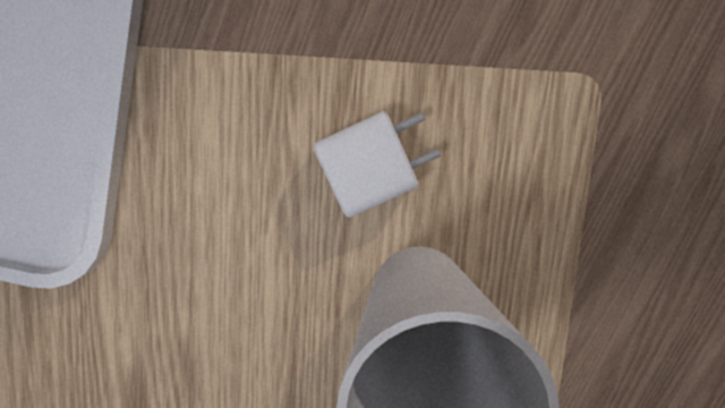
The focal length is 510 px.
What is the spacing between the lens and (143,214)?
10.50 inches

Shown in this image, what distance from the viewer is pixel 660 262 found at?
0.263 m

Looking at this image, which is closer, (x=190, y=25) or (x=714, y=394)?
(x=190, y=25)

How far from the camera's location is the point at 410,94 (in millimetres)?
251

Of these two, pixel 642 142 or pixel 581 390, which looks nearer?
pixel 642 142

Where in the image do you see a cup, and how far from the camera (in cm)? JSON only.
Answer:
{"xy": [440, 348], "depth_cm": 24.9}

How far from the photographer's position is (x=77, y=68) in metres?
0.251

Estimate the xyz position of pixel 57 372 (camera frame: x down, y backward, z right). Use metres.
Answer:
(0.095, -0.284, -0.172)

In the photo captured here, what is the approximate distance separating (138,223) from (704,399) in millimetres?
320

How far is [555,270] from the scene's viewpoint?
10.43 inches

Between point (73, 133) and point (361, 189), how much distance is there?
0.497 ft

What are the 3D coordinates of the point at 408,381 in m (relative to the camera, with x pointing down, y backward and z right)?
(0.079, -0.224, 0.020)

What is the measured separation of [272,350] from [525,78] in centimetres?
19.5

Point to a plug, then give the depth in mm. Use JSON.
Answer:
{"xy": [369, 162], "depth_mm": 234}

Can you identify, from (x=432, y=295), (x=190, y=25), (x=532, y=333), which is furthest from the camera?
(x=532, y=333)

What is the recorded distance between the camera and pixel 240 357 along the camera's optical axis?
0.917 feet

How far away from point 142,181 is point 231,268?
6.5 centimetres

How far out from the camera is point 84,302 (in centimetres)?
27.6

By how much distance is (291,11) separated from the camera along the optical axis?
9.72 inches
